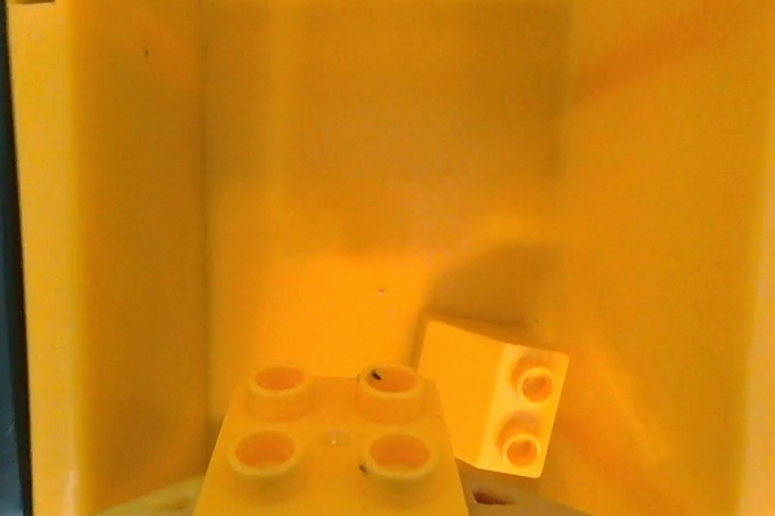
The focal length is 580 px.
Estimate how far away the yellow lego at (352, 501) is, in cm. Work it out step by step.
True span ~ 3.0 cm
Edge pixels: (198, 501), (463, 501)
Apparent span = 463 - 198 = 265 px
Distance = focal length * true span / apparent span = 580 * 3.0 / 265 = 6.6 cm
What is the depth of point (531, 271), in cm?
16.1
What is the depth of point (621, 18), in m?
0.127
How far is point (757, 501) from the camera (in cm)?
9.1
